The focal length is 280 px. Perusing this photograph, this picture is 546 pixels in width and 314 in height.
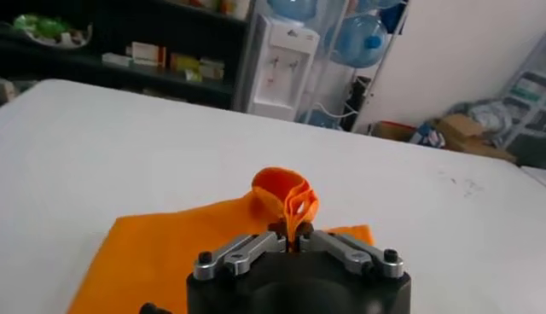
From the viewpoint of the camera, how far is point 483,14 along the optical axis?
1.94 metres

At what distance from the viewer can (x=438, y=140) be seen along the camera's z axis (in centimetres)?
207.8

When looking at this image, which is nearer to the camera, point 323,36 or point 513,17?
point 323,36

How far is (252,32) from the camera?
1.62 m

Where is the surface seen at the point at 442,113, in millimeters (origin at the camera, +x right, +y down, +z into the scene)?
(1418, -395, 2365)

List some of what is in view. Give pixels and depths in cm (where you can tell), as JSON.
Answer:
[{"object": "cloth", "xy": [162, 256], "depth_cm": 27.0}, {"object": "T-shirt", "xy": [294, 201]}]

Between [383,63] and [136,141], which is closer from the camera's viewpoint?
[136,141]

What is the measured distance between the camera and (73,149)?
396 millimetres

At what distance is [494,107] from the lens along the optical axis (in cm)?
226.1

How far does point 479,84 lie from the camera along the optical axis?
7.434ft

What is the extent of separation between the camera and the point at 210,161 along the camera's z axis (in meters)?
0.46

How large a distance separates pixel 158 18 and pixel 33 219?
5.367 ft

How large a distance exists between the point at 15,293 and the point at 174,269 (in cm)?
12.6

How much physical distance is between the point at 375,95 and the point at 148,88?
5.340ft

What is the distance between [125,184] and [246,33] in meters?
1.43

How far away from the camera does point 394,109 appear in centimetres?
226.8

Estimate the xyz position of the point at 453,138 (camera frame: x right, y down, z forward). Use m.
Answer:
(1.360, -0.160, 2.125)

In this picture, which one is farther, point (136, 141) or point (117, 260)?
point (136, 141)
